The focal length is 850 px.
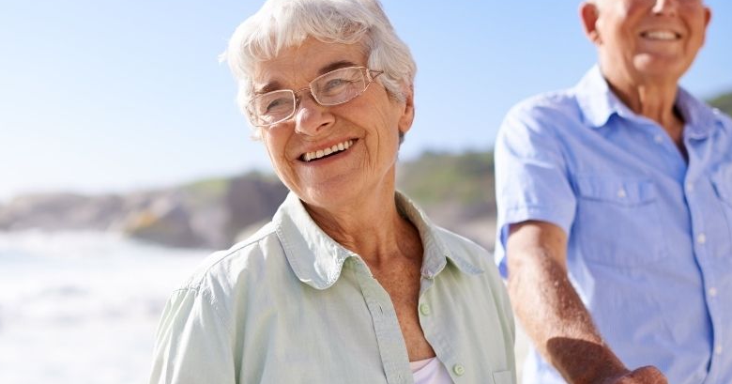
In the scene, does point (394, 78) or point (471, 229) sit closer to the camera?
point (394, 78)

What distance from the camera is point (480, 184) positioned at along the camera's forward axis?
70.7 ft

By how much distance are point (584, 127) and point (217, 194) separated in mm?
29912

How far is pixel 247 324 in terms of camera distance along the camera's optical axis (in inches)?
54.5

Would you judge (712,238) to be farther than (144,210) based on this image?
No

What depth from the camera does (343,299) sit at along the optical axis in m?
1.51

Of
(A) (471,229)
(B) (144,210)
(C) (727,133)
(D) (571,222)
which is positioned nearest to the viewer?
(D) (571,222)

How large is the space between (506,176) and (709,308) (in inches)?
23.7

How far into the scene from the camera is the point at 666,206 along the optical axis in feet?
7.39

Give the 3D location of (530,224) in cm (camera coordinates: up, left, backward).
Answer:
(-8, -39, -206)

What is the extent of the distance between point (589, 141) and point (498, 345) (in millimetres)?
790

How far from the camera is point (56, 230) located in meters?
33.3

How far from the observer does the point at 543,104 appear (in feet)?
7.56

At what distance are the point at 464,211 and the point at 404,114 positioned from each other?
1905 cm

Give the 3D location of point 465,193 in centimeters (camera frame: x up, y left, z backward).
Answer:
(-5, -246, -2119)

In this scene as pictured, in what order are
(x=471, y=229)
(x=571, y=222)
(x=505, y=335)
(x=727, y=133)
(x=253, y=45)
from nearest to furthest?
(x=253, y=45) → (x=505, y=335) → (x=571, y=222) → (x=727, y=133) → (x=471, y=229)

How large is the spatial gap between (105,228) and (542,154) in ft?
109

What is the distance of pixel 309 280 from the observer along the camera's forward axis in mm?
1465

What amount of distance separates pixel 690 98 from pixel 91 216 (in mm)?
35018

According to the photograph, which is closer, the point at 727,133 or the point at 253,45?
the point at 253,45

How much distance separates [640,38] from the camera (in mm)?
2340

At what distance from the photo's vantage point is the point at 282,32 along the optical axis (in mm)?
1480

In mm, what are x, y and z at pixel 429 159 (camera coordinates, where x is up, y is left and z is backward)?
(898, -1717, -23315)
